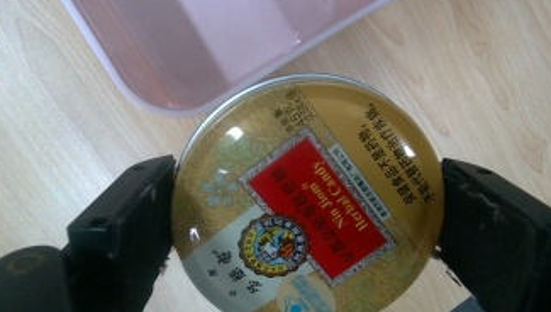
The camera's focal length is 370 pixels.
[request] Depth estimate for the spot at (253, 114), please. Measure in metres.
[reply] approximately 0.083 m
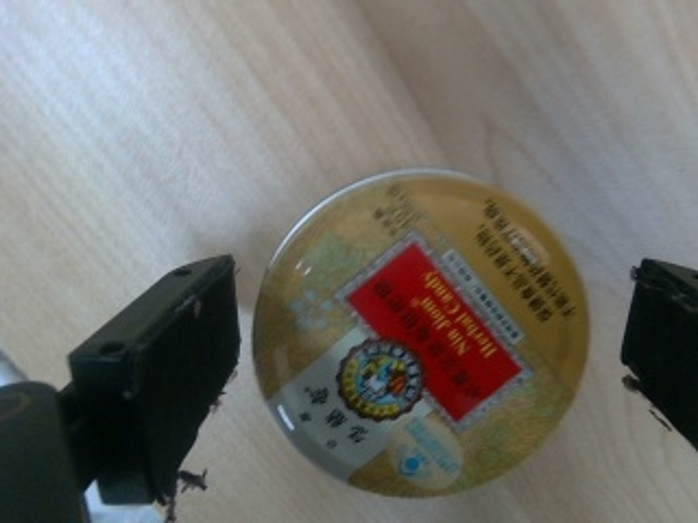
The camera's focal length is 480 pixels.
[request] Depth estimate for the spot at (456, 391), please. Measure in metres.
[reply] approximately 0.100 m
